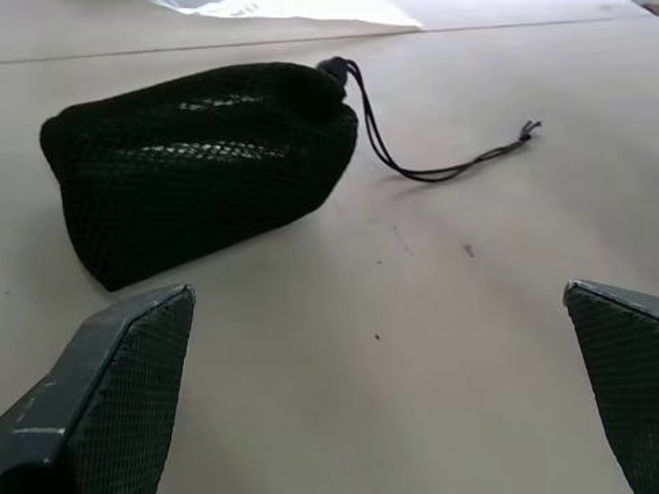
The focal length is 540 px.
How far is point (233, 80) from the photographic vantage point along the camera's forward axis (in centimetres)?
21.2

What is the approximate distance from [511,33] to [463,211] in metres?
0.284

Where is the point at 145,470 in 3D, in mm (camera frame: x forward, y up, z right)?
(76, -32, -26)

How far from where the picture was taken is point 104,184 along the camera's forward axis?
0.611ft

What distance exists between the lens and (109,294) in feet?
0.630

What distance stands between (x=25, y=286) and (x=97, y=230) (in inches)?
1.20

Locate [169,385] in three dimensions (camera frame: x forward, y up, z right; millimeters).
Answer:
(88, -23, -26)

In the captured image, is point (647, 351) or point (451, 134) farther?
point (451, 134)

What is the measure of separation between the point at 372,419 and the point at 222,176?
0.343ft

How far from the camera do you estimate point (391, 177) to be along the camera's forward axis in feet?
0.932

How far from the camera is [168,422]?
8.7 centimetres

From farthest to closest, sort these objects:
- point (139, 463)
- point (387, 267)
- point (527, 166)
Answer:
1. point (527, 166)
2. point (387, 267)
3. point (139, 463)

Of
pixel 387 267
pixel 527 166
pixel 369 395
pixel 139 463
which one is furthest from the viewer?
pixel 527 166

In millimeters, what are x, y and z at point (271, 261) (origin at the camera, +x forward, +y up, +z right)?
(222, -6, -24)

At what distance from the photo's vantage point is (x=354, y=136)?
233mm

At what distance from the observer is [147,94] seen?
0.668ft

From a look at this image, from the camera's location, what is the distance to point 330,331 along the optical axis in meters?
0.203

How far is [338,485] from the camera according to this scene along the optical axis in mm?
158

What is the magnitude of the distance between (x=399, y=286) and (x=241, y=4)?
249mm

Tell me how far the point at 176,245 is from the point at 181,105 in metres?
0.053

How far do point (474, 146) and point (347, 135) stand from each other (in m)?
0.131

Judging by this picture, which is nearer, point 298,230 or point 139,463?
point 139,463

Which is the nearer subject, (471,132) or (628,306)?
(628,306)
